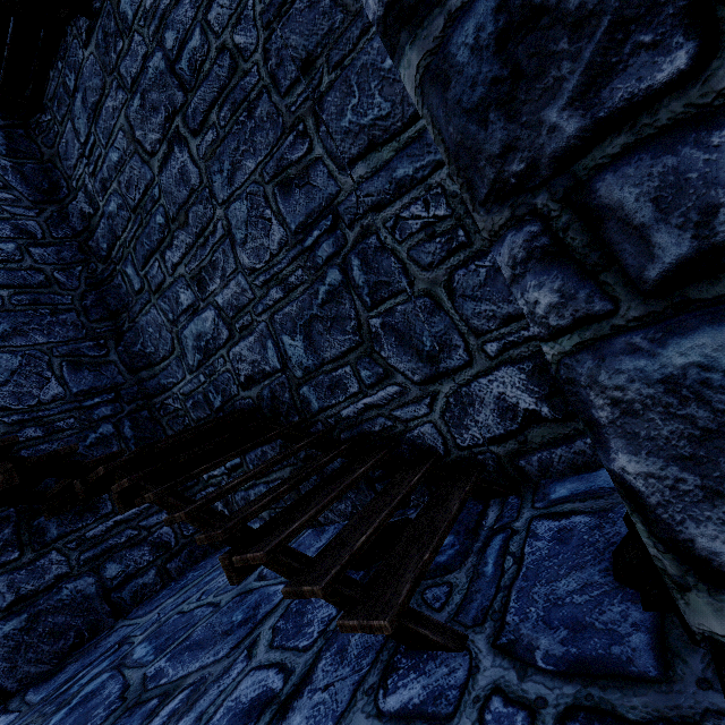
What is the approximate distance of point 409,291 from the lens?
3104 mm

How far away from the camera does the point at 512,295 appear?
2678mm

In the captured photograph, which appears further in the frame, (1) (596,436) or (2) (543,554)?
(2) (543,554)

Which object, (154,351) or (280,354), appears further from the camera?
(154,351)

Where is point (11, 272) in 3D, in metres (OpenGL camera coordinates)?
(-4.96, 1.28, -5.13)

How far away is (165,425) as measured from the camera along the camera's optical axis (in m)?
5.63

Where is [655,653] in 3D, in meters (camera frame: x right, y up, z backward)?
(1.01, -1.00, -1.25)

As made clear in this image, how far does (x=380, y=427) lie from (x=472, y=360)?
1.16 metres

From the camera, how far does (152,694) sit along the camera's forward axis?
2.50 metres

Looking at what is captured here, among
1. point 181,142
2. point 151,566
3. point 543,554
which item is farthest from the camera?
point 151,566

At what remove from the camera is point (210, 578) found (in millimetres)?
4406

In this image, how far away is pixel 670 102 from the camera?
0.91 m

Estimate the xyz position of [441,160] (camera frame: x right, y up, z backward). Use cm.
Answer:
(60, 154, -275)

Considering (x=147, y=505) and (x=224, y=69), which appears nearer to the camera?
(x=224, y=69)

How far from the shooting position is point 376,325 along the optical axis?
335 centimetres

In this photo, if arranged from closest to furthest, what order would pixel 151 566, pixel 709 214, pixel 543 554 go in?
pixel 709 214 < pixel 543 554 < pixel 151 566

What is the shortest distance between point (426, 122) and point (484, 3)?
33 centimetres

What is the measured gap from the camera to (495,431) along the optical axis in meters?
2.95

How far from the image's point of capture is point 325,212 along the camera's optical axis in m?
3.39

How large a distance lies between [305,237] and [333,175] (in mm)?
628

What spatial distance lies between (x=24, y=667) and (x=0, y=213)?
587cm

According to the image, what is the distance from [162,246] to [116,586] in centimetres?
444

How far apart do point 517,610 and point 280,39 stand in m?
4.63
